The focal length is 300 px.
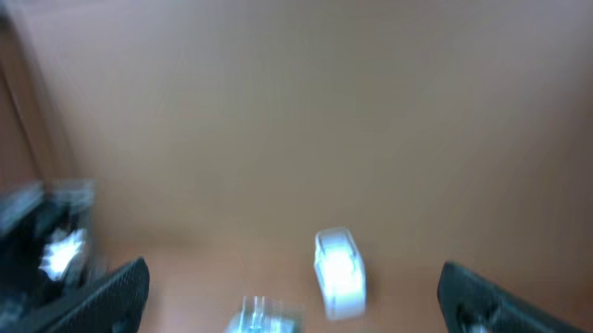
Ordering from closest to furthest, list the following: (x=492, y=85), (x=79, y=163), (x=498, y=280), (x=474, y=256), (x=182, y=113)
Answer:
(x=492, y=85), (x=498, y=280), (x=474, y=256), (x=182, y=113), (x=79, y=163)

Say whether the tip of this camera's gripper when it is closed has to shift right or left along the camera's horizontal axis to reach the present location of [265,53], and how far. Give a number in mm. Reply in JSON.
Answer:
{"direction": "left", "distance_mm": 65}

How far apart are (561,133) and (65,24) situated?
3.983 ft

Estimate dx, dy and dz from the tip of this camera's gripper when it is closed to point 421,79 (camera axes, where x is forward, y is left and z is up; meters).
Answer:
(0.524, -0.264, 0.214)

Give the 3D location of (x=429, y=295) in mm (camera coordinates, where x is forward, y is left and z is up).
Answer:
(623, -284, -272)

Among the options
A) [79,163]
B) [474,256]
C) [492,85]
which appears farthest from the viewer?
[79,163]

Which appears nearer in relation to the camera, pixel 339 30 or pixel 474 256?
pixel 339 30

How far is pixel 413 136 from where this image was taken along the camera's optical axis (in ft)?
2.177

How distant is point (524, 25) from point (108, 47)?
95.8cm

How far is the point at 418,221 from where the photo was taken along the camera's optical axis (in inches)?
28.79

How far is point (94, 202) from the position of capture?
1.042m

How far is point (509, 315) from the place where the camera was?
0.065 m

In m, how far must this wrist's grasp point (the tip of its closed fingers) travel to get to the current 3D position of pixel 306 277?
0.668

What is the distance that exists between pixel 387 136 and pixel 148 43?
0.643m

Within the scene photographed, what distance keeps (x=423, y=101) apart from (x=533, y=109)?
20.1 cm

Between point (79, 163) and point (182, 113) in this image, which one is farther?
point (79, 163)

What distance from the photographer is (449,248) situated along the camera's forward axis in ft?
2.397

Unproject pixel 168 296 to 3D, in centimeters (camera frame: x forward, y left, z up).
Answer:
(71.1, 29.9, -31.2)

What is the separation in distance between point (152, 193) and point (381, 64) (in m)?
0.773

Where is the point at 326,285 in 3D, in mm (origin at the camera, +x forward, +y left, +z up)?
(646, -71, -258)

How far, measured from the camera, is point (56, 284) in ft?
2.029

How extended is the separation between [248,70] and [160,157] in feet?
1.288

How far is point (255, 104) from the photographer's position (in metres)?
0.747

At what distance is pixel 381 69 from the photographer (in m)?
0.636

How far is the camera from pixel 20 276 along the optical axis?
552 millimetres

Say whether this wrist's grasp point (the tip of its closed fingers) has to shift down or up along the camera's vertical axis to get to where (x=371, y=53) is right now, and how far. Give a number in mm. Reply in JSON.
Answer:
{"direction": "up", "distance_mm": 272}

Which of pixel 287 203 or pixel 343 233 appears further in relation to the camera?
pixel 287 203
